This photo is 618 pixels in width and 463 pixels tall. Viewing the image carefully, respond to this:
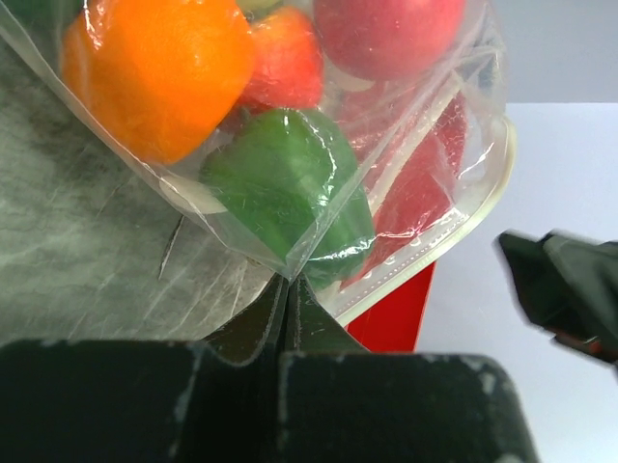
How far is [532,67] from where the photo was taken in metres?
0.737

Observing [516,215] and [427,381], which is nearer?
[427,381]

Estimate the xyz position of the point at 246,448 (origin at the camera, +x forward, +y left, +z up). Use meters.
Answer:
(0.060, 0.010, -0.034)

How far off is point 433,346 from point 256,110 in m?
0.717

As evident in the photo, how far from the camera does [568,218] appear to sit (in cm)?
71.8

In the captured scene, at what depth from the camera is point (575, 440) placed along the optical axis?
0.614 meters

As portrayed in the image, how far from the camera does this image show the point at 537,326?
0.280m

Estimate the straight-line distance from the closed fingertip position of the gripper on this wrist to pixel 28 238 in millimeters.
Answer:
120

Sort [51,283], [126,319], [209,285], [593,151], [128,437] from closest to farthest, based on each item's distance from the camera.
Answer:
1. [128,437]
2. [51,283]
3. [126,319]
4. [209,285]
5. [593,151]

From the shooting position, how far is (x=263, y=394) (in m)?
0.051

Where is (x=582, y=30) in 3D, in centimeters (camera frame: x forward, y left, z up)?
(63.8, -46.9, 34.8)

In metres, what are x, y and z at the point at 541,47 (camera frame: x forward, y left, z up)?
(0.692, -0.433, 0.345)

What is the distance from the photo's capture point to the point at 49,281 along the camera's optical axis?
17.7 cm

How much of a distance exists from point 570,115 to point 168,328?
2.899 ft

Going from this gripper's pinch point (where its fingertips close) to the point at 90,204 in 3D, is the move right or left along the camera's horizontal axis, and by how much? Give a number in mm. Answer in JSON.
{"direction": "left", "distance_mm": 103}

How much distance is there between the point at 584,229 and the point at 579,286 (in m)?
0.593

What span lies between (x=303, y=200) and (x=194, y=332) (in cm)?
16.5

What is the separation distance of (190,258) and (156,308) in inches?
1.48

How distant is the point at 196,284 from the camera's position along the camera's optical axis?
25.8cm

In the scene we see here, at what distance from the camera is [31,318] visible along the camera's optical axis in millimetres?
172

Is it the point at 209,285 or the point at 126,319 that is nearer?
the point at 126,319

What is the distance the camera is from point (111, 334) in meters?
0.209

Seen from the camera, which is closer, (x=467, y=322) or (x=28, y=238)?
(x=28, y=238)

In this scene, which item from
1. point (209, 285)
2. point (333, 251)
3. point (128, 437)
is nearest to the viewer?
point (128, 437)

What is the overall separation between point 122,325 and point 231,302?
0.092m

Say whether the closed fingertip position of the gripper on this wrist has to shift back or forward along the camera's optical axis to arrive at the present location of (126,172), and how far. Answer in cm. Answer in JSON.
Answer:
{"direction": "forward", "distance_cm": 5.2}

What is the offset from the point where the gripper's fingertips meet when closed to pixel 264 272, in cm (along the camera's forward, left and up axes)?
(17.5, 3.1, -1.5)
